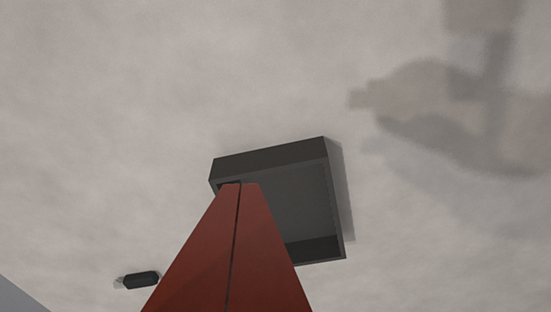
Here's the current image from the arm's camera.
Q1. How far from the plug located at (x=137, y=280) is the tray located at (x=292, y=195)? Tell me briefly.
A1. About 223 mm.

Q2. how far away is pixel (x=401, y=82) from pixel (x=375, y=290)
Tell me briefly.
A2. Straight line: 291 mm.

Q3. Can you tell how far pixel (x=121, y=0) is from the camera? Tell me briefly.
A3. Maybe 218 mm.

Q4. Need depth of the tray located at (x=292, y=195) from the camera. Answer in a sentence.
A4. That's 319 mm.

Q5. Which is closer to the camera if you compare pixel (x=401, y=82) and the plug located at (x=137, y=280)? Answer in a sentence.
A5. Pixel (x=401, y=82) is the nearer one.

